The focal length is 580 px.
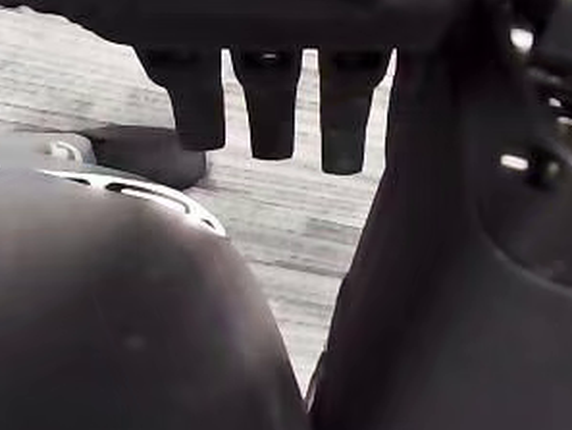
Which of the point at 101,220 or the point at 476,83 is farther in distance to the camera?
the point at 101,220

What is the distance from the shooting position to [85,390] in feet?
0.34

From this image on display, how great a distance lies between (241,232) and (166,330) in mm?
532

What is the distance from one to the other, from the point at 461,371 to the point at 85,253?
10.9cm

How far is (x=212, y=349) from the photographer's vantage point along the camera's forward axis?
0.12 m

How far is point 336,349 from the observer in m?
0.08

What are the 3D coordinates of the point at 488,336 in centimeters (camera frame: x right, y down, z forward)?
(1.9, 1.1, 5.3)

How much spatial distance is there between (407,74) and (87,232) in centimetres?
11.0

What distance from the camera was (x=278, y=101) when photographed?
0.14 m

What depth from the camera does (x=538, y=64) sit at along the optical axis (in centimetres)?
4.7

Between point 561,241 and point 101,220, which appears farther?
point 101,220

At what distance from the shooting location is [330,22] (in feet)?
0.20

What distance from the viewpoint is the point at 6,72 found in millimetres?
582

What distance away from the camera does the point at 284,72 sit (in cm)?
13.4

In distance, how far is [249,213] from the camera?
25.68 inches

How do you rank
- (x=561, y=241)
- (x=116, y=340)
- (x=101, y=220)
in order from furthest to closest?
1. (x=101, y=220)
2. (x=116, y=340)
3. (x=561, y=241)

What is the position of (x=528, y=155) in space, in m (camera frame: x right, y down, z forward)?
(0.020, -0.005, 0.046)

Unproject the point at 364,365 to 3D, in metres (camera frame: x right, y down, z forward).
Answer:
(0.009, 0.017, 0.069)

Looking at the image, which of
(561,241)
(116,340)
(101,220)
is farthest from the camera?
(101,220)

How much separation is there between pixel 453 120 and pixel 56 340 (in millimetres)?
88

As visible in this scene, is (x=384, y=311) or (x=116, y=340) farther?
(x=116, y=340)

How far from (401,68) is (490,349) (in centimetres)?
3.8
